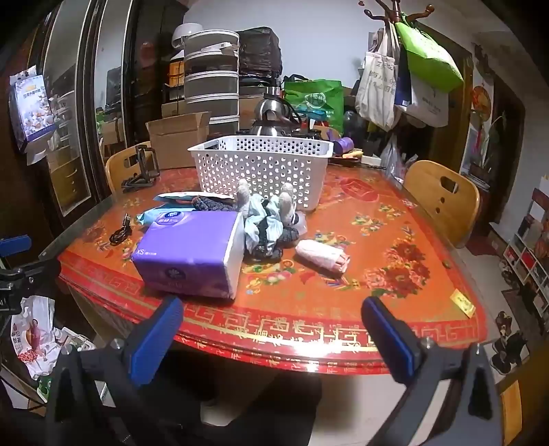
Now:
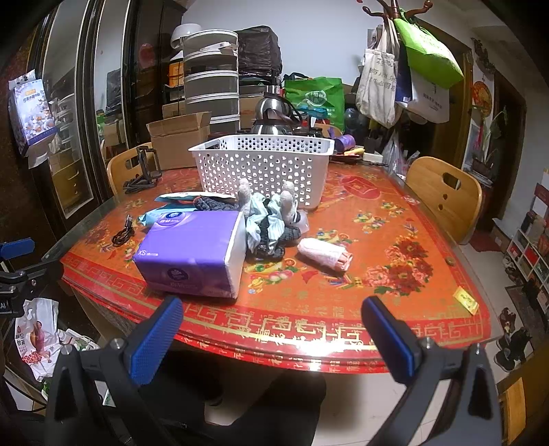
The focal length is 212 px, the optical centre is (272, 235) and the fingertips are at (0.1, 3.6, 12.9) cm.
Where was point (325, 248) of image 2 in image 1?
[323, 250]
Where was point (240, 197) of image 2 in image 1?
[239, 198]
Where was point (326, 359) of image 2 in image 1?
[324, 360]
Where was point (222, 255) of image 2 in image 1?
[221, 255]
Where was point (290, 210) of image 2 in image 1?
[288, 211]
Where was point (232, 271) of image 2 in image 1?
[230, 272]
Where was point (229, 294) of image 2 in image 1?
[226, 294]
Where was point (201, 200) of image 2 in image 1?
[200, 200]
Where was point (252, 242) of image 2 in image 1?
[250, 243]
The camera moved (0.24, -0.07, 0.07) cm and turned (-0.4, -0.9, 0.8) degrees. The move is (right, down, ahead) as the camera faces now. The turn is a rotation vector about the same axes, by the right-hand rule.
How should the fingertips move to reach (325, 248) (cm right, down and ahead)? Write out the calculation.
Same point in image 1: (323, 250)
Lens distortion: small
Corrected for the turn = (323, 250) rotated by (0.4, 0.9, -0.8) degrees = (327, 248)
Shift in x = 327 - 325 = 2 px, too small to triangulate
Depth ≈ 28.4 cm
Right of the camera ≈ 7.3 cm
Down from the camera ≈ 1.8 cm
Offset = (right, down, depth) - fingertips = (7.3, 1.8, 28.4) - (0.1, 3.6, 12.9) = (7.2, -1.8, 15.5) cm
Between the fingers? no
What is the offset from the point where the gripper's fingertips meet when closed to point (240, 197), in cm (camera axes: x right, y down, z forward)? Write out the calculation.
Same point in image 1: (239, 198)
Lens distortion: small
Corrected for the turn = (239, 198) rotated by (0.4, 0.9, -0.8) degrees = (242, 197)
Shift in x = 242 - 240 = 2 px, too small to triangulate
Depth ≈ 31.0 cm
Right of the camera = (x - centre x) · depth / focal length = (240 - 272) · 31.0 / 212 = -4.7 cm
Down from the camera = (y - centre y) · depth / focal length = (197 - 235) · 31.0 / 212 = -5.6 cm
Offset = (right, down, depth) - fingertips = (-4.7, -5.6, 31.0) - (0.1, 3.6, 12.9) = (-4.8, -9.2, 18.1) cm
Between the fingers? no
